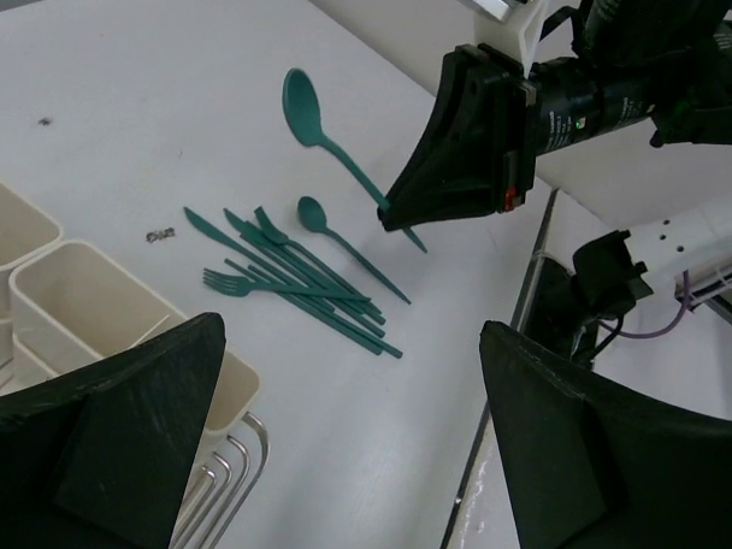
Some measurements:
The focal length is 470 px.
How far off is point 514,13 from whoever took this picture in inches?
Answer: 10.5
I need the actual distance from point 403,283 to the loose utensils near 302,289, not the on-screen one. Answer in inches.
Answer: 5.3
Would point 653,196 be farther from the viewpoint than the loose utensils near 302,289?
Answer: Yes.
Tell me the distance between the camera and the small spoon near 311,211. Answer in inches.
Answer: 21.8
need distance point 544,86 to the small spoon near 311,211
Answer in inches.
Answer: 12.4
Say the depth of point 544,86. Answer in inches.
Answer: 11.8
